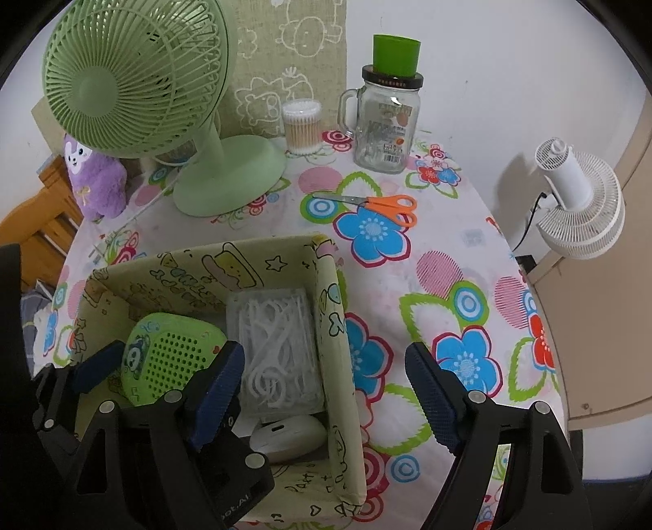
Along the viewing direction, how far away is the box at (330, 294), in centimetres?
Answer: about 12.9 cm
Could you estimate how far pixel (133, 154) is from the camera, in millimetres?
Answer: about 177 mm
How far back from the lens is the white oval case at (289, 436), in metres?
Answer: about 0.135 m
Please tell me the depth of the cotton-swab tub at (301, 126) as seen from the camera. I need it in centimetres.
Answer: about 30.5 cm
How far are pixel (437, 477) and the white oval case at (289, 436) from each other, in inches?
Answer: about 5.5 in
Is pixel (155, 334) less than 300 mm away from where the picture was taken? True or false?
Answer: true
